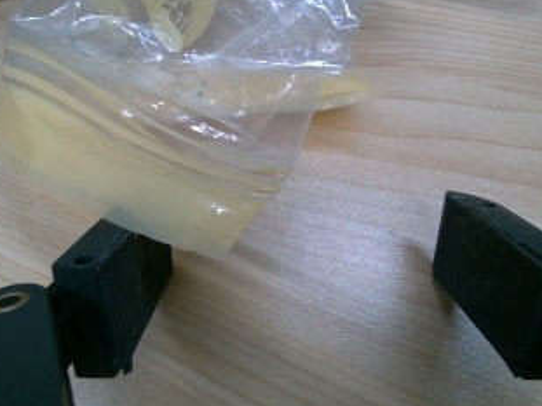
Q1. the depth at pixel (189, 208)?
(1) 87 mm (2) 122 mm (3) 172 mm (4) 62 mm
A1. (1)

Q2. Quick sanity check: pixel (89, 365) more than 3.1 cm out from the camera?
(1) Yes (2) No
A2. (1)

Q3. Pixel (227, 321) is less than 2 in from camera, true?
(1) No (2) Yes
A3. (1)

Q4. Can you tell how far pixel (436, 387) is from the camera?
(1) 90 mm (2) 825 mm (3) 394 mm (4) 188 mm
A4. (1)

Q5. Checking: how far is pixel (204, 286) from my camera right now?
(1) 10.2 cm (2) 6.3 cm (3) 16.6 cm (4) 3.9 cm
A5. (1)

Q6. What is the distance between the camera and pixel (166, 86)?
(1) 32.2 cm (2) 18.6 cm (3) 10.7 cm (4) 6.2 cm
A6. (3)

